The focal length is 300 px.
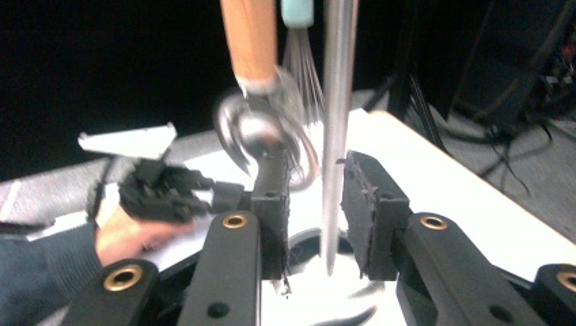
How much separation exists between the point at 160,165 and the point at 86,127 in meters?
1.028

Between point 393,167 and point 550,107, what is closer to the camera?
point 393,167

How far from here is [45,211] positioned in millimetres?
1328

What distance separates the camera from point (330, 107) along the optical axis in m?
0.197

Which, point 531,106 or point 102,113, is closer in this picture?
point 102,113

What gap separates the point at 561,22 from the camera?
107.8cm

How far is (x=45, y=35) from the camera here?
0.910 m

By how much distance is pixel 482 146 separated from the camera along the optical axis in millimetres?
1493

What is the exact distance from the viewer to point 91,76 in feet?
3.368

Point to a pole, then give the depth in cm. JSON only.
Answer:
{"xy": [338, 102], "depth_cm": 19.2}

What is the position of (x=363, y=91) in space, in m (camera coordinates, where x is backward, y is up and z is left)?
(-1.588, 0.381, -0.408)

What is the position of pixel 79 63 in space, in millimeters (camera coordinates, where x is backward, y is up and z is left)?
(-988, 335, 701)

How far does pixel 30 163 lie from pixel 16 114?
221mm

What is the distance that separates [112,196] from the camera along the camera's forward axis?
1.555 ft

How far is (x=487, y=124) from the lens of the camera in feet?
5.010

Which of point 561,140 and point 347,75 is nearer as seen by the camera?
point 347,75

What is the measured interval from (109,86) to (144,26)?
0.258 m

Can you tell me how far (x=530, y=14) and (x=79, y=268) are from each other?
1.599 m
